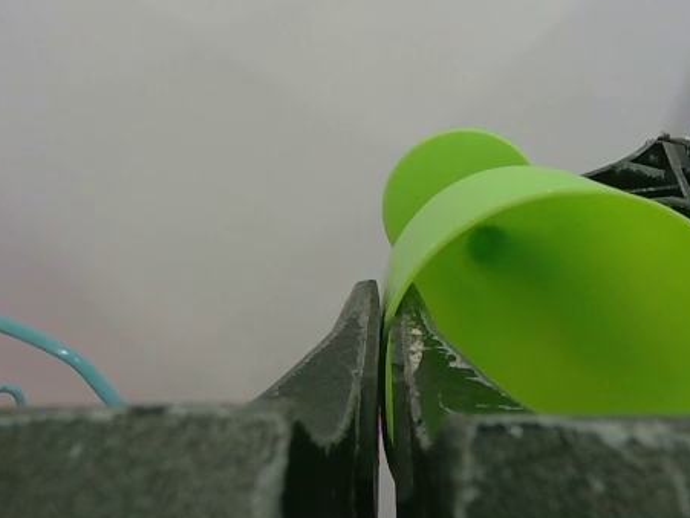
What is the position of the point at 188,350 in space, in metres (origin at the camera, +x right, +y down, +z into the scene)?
(-0.128, 0.075, 0.514)

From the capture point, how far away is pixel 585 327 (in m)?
0.169

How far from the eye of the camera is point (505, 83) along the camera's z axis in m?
0.546

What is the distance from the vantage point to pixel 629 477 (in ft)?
0.102

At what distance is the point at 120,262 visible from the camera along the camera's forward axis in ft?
1.613

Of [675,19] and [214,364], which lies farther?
[675,19]

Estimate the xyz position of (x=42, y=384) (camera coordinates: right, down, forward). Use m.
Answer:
(-0.236, 0.097, 0.495)

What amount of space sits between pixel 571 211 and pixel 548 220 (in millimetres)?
14

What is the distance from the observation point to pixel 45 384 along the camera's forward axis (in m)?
0.495

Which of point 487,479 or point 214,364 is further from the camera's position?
point 214,364

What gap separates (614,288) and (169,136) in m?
0.405

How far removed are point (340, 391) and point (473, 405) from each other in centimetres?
1.9

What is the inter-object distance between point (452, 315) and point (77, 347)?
0.394 m

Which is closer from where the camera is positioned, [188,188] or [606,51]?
[188,188]

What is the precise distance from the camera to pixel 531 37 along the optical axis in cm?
54.7

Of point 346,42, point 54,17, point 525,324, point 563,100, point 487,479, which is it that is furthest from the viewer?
point 563,100

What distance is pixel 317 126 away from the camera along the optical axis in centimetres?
50.9

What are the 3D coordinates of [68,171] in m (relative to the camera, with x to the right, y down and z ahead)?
(-0.212, -0.068, 0.473)

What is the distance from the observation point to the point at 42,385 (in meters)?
0.495

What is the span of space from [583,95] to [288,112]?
0.978 feet

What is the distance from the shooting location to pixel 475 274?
200mm

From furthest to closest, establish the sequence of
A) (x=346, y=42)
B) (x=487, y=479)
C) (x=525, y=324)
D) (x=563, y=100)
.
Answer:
1. (x=563, y=100)
2. (x=346, y=42)
3. (x=525, y=324)
4. (x=487, y=479)

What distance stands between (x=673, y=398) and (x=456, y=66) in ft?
1.462
